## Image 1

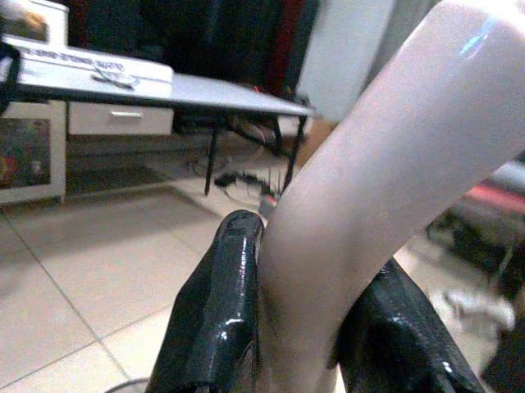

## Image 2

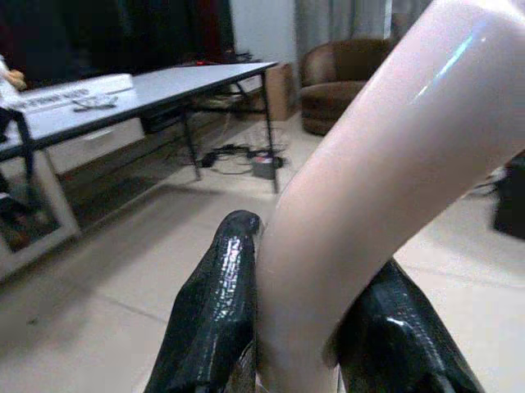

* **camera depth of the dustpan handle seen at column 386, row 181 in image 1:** 5.7 centimeters
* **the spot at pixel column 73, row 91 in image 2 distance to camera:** 94.1 centimeters
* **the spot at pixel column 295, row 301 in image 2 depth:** 6.3 centimeters
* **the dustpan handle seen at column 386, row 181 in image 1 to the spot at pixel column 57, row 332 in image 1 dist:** 98.8 centimeters
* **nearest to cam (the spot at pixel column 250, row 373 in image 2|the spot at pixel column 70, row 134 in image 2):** the spot at pixel column 250, row 373 in image 2
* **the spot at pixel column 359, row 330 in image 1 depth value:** 6.1 centimeters
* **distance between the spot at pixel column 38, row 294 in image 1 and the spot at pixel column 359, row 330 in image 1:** 107.1 centimeters
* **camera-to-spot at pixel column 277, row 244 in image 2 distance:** 6.4 centimeters
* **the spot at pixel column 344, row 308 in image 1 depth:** 6.4 centimeters
